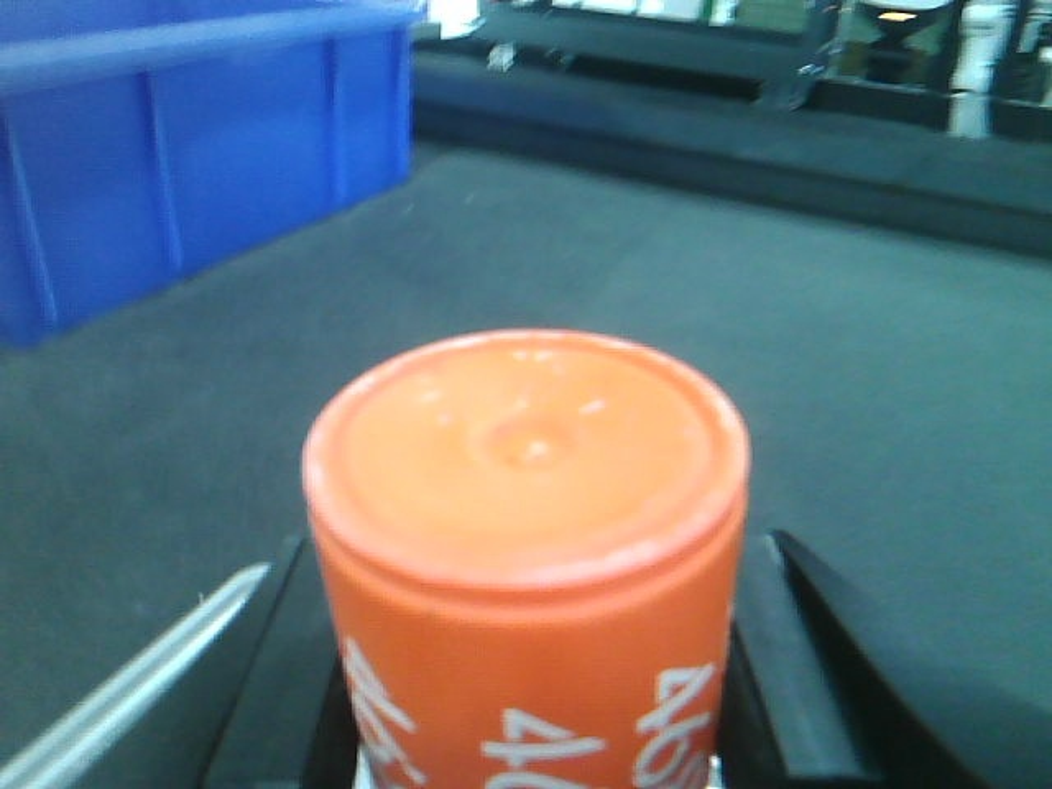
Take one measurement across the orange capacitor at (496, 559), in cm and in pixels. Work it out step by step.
Physical size ~ 3.7 cm
Endpoints: (319, 559), (737, 559)
Size in pixels = 737 - 319 = 418 px
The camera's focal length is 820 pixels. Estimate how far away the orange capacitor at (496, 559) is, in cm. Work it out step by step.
Distance = focal length * physical size / size in pixels = 820 * 3.7 / 418 = 7.3 cm
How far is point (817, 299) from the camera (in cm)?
64.4
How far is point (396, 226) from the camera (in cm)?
72.3
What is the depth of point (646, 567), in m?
0.070
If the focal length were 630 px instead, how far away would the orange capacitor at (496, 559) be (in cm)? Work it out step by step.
Distance = focal length * physical size / size in pixels = 630 * 3.7 / 418 = 5.6 cm
